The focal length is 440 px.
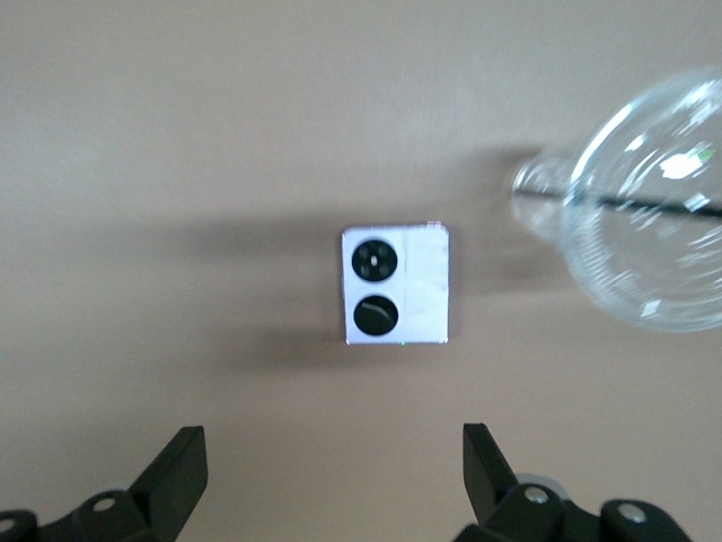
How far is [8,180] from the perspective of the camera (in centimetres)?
31.6

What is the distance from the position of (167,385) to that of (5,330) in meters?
0.135

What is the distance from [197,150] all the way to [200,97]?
3.5cm

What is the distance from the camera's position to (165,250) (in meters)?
0.322

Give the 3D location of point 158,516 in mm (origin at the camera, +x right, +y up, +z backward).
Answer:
(-54, -64, -114)

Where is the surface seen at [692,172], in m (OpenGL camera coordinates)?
(0.120, 0.037, -0.158)

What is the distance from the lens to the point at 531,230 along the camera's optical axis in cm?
30.7

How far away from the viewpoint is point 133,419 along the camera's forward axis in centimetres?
35.4

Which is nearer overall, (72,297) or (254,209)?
(254,209)

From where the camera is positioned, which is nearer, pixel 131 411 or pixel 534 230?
pixel 534 230

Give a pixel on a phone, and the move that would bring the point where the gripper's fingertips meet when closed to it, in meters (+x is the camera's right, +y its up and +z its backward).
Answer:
(420,285), offset (0.051, 0.051, -0.146)

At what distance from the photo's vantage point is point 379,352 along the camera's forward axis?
13.11 inches

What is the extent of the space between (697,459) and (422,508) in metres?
0.219

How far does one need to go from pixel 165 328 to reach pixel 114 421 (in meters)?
0.097

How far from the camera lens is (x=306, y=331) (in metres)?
0.332

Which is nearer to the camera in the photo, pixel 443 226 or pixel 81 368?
pixel 443 226

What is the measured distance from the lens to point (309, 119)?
0.975 feet

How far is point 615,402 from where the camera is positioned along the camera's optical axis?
13.06 inches
